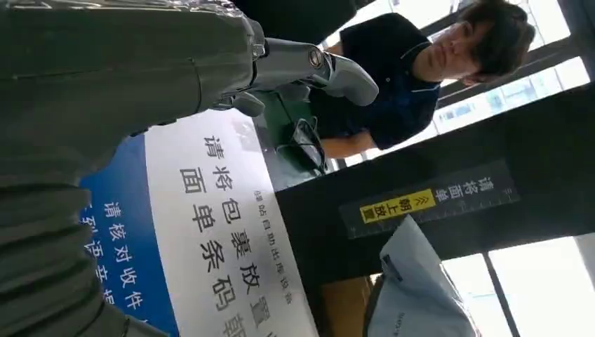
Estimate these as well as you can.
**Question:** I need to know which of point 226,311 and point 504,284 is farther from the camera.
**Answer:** point 504,284

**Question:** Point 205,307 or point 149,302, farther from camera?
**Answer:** point 205,307

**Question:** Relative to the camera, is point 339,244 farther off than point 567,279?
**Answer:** no

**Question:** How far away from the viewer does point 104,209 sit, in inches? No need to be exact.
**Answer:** 9 inches

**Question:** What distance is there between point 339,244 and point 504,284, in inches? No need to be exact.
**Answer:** 135 inches

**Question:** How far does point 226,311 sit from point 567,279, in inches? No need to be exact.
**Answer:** 147 inches

